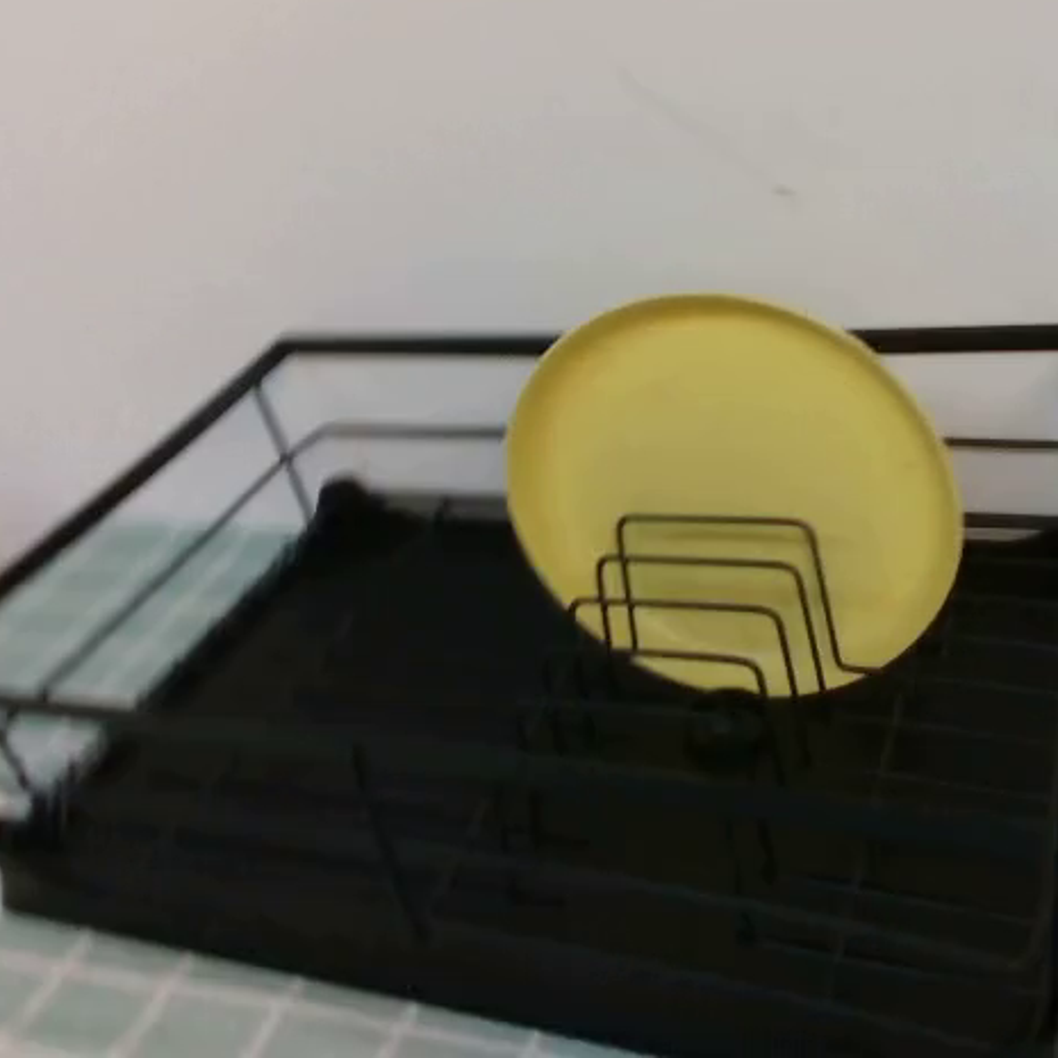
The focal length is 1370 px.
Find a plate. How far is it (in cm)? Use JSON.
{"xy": [724, 442], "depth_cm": 55.9}
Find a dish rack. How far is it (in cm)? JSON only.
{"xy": [777, 886], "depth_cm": 48.6}
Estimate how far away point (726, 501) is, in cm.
56.6
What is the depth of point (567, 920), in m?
0.489
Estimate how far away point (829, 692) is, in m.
0.566
